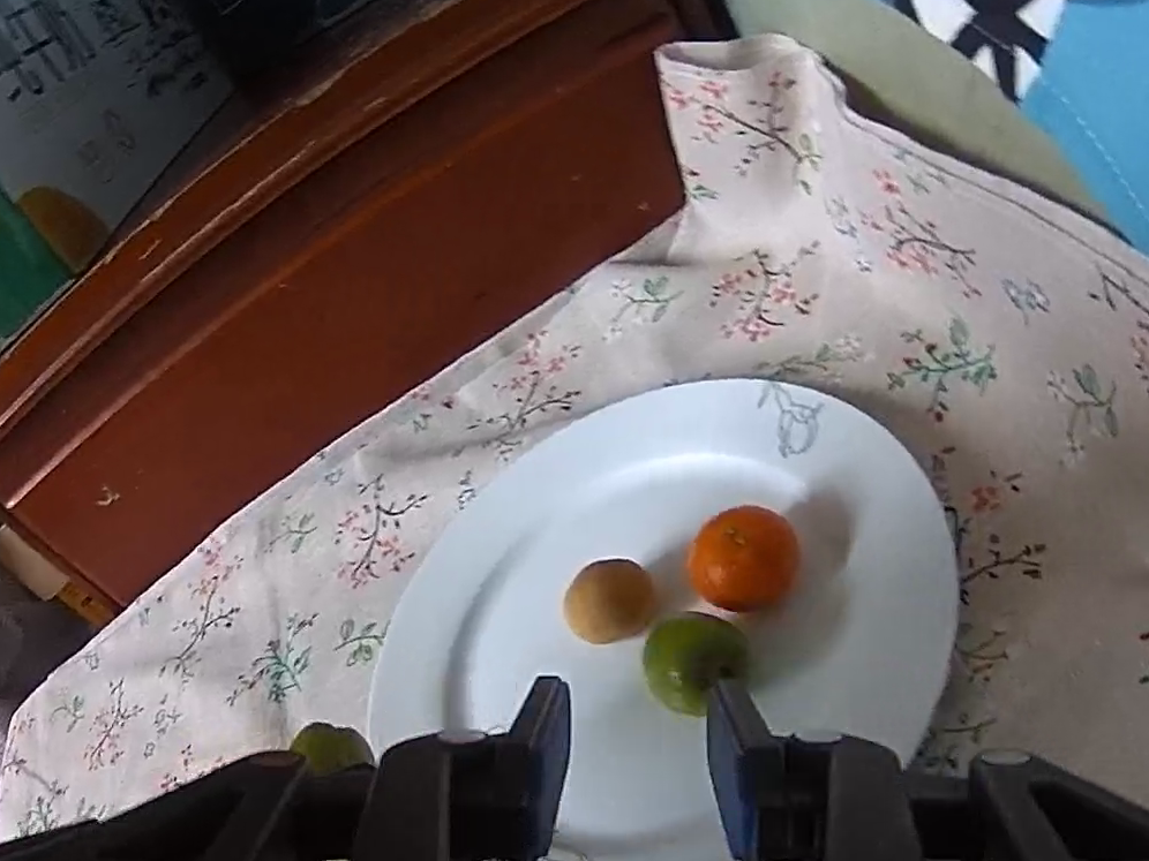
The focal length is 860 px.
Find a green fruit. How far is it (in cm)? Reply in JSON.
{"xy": [692, 650], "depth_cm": 23.3}
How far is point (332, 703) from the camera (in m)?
0.332
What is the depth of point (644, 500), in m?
0.317
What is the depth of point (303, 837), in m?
0.084
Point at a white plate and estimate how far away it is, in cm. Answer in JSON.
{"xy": [853, 650], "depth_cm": 23.7}
